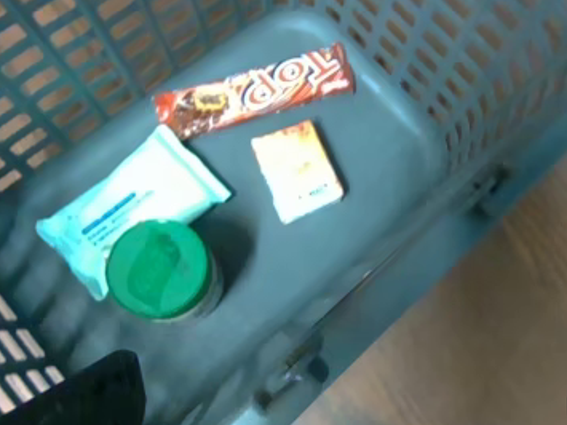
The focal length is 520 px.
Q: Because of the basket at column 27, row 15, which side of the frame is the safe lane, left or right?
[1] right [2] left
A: [1]
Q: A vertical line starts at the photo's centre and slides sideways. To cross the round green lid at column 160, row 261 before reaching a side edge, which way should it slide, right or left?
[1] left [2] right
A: [1]
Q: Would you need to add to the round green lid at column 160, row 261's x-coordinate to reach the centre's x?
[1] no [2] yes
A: [2]
